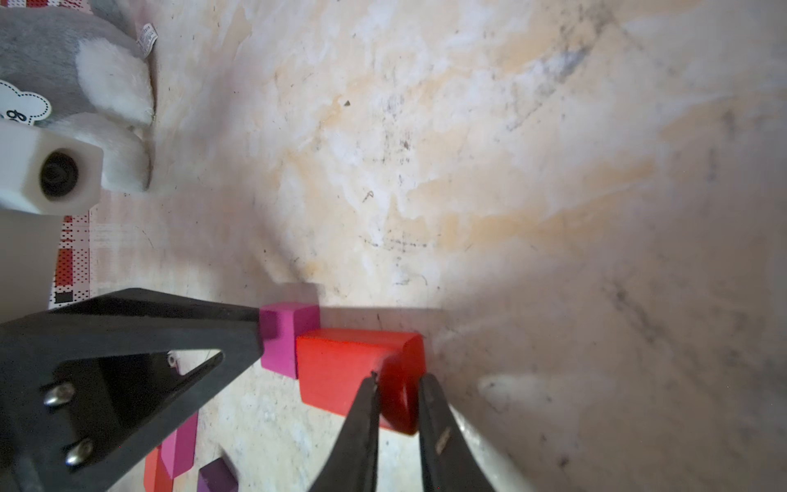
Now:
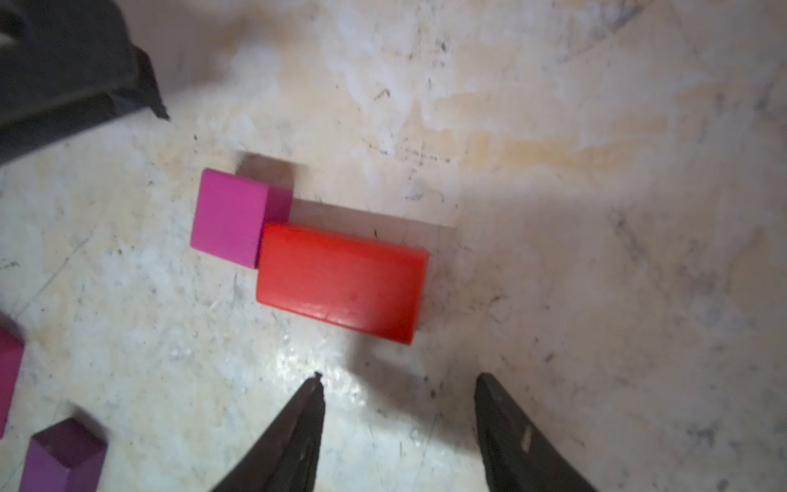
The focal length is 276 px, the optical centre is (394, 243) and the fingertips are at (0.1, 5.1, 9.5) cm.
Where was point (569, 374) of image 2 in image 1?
[590, 486]
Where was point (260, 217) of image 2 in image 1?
[292, 333]
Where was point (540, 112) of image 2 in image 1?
[500, 184]
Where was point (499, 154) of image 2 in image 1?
[469, 233]
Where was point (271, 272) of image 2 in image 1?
[305, 379]
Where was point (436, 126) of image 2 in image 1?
[411, 215]
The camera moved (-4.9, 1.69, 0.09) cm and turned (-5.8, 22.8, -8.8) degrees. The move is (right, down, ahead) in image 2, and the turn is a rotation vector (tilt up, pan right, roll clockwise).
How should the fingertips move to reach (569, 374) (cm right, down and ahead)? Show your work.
Same point in image 1: (590, 486)
Lens distortion: small
Corrected for the turn = (590, 486) rotated by (5.8, -22.8, 8.8) degrees = (420, 425)
Parallax in x = 420 - 569 = -149 px
Pixels from centre = 420 - 394 = 26 px
Depth = (focal length × move right - pixels from centre × move ahead) / parallax = (276 × (-4.9) - 26 × 0.09) / (-149) = (-1352.4 - 2.34) / (-149) = -1354.74 / (-149) = 9.1 cm
Right of the camera ≈ 5.7 cm
Down from the camera ≈ 4.0 cm
Offset = (right, down, depth) - fingertips = (5.7, 4.0, 9.1) - (0.1, 5.1, 9.5) = (5.6, -1.1, -0.4) cm
Is that point where the fingertips would close? no
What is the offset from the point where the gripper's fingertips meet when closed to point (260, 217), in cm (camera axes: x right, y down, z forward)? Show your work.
Same point in image 1: (292, 333)
Lens distortion: small
Corrected for the turn = (292, 333) rotated by (5.8, -22.8, 8.8) degrees = (127, 293)
Parallax in x = 127 - 260 = -133 px
Pixels from centre = 127 - 394 = -267 px
Depth = (focal length × move right - pixels from centre × move ahead) / parallax = (276 × (-4.9) - (-267) × 0.09) / (-133) = (-1352.4 - (-24.03)) / (-133) = -1328.37 / (-133) = 10.0 cm
Right of the camera = (x - centre x) × depth / focal length = (260 - 394) × 10.0 / 276 = -4.9 cm
Down from the camera = (y - centre y) × depth / focal length = (217 - 243) × 10.0 / 276 = -0.9 cm
Offset = (right, down, depth) - fingertips = (-4.9, -0.9, 10.0) - (0.1, 5.1, 9.5) = (-5.0, -6.0, 0.5) cm
Is that point where the fingertips would close? no
